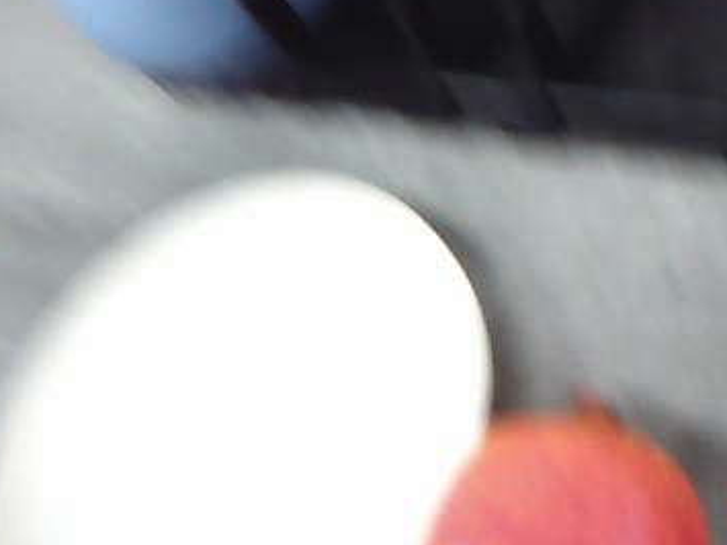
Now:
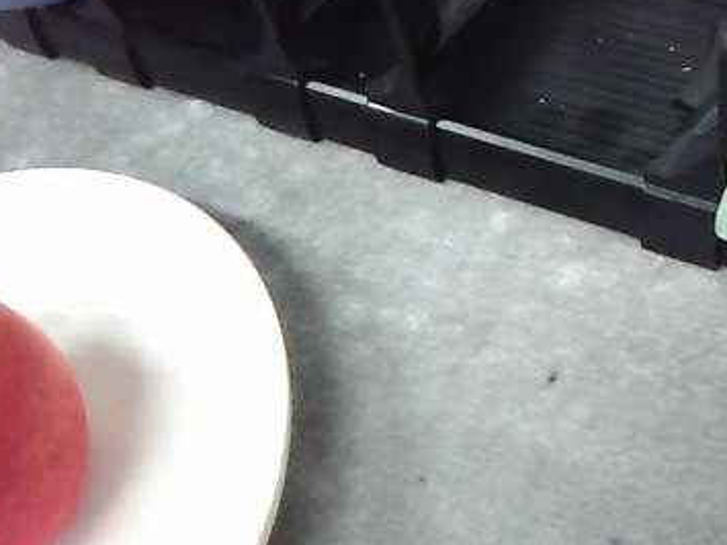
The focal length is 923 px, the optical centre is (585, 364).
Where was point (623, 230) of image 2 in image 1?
[711, 154]
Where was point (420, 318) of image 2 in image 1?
[565, 255]
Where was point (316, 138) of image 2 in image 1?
[458, 125]
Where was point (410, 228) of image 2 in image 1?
[544, 186]
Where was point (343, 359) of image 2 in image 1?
[512, 297]
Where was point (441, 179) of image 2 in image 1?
[562, 143]
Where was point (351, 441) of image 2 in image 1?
[527, 357]
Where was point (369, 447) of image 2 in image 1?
[542, 359]
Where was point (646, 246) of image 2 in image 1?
out of view
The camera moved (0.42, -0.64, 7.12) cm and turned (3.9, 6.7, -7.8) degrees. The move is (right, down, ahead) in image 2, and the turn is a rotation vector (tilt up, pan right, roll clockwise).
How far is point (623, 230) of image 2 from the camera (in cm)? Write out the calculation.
Match in image 1: (711, 154)
Lens distortion: small
Corrected for the turn = (711, 154) rotated by (-3.9, -6.7, 7.8) degrees = (624, 232)
Disparity in y = 232 − 230 = 2 px, too small to triangulate
Depth by eye ≈ 26.3 cm
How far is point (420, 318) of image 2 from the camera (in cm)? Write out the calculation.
Match in image 1: (565, 255)
Lens distortion: small
Corrected for the turn = (565, 255) rotated by (-3.9, -6.7, 7.8) degrees = (468, 308)
Disparity in x = 468 − 420 = 48 px
Pixels from centre = 468 − 585 = -117 px
Depth = (focal length × move right − pixels from centre × move ahead) ÷ disparity = (923 × 0.42 − (-117) × 7.12) ÷ 48 = (387.66 − (-833.04)) ÷ 48 = 1220.7 ÷ 48 = 25.4 cm
